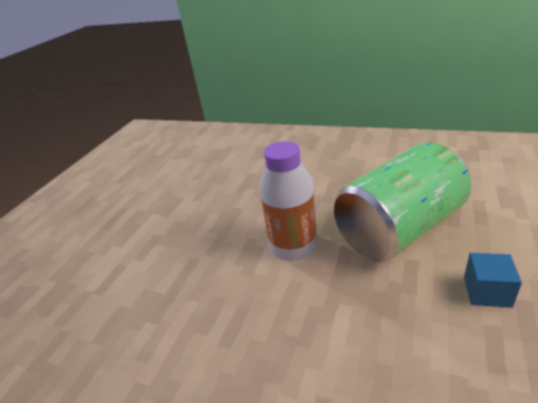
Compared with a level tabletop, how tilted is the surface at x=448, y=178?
50°
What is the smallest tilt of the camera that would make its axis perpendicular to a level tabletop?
54°
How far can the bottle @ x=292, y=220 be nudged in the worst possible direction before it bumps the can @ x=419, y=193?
0.017 meters
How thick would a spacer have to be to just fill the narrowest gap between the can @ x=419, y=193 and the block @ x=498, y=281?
0.039 meters
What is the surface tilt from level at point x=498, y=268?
0°
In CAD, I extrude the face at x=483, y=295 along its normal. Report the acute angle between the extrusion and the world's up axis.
90°
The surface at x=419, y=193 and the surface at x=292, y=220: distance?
0.109 meters
